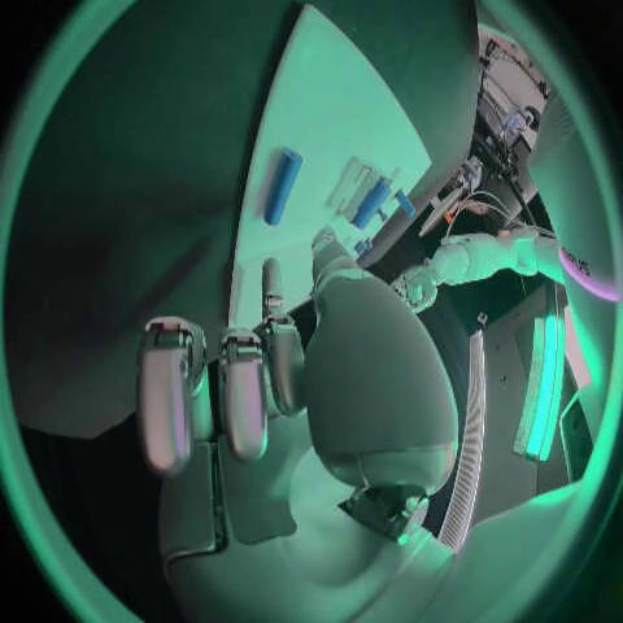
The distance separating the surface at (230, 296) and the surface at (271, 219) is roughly 10.9 cm.
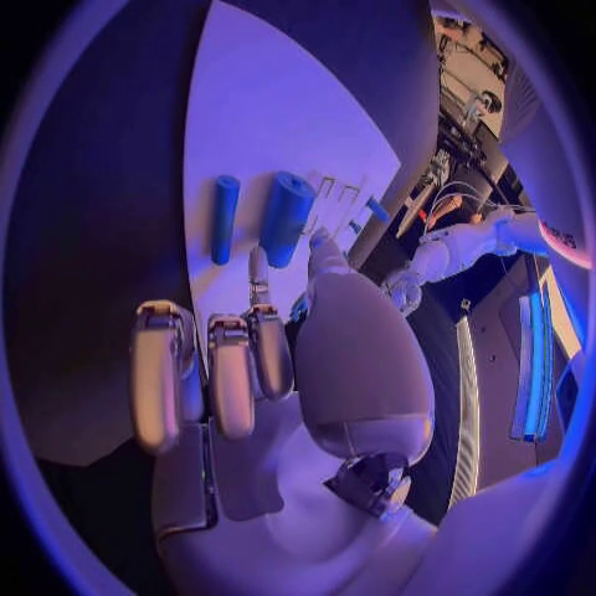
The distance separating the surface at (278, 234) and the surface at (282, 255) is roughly 1.7 cm.
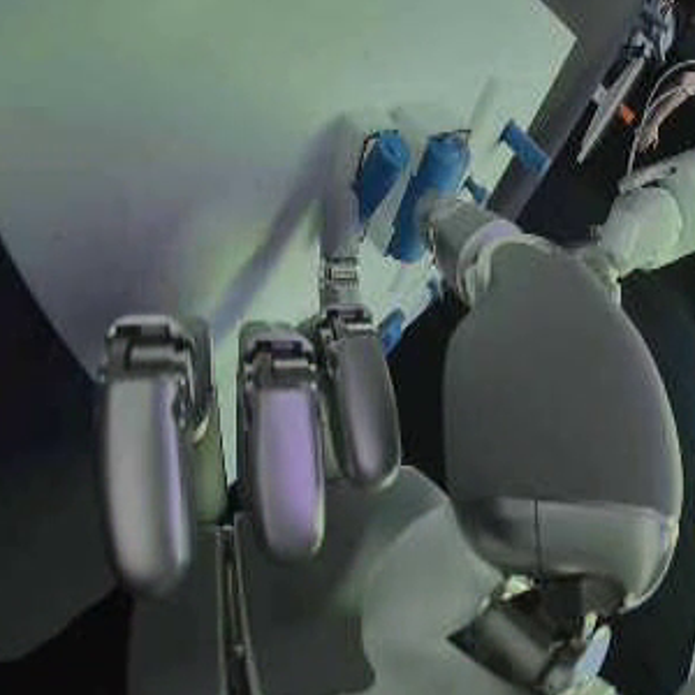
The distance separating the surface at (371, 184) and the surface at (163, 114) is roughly 7.6 cm.
